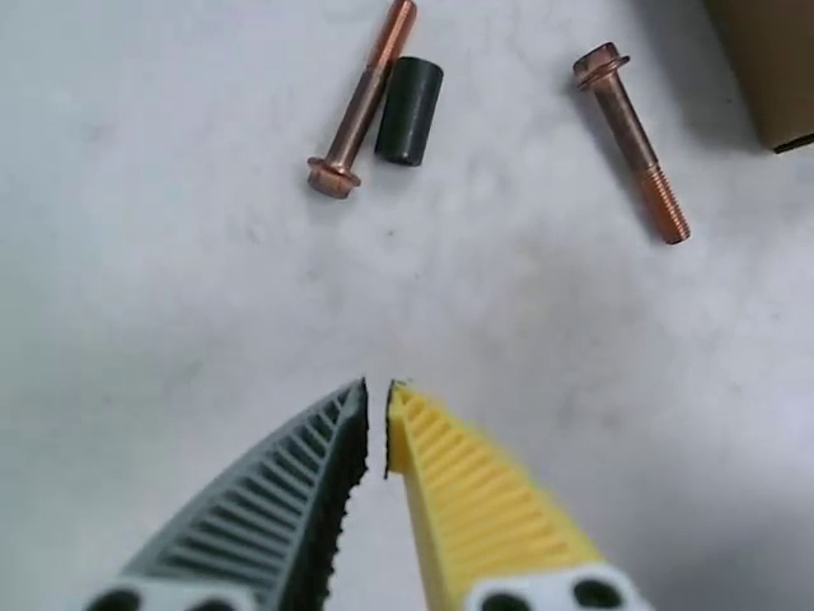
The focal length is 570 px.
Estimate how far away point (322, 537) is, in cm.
9.2
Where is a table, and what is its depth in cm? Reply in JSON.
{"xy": [154, 253], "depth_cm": 22.9}
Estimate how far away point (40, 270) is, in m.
0.232
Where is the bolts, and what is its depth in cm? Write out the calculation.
Location: (634, 140)
Endpoints: (595, 48), (661, 238)
Span in the image = sqrt((661 - 595)^2 + (238 - 48)^2) = 201 px
True span: about 7.3 cm
Distance from the camera = focal length * true span / span in the image = 570 * 7.3 / 201 = 20.7 cm
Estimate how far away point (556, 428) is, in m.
0.223
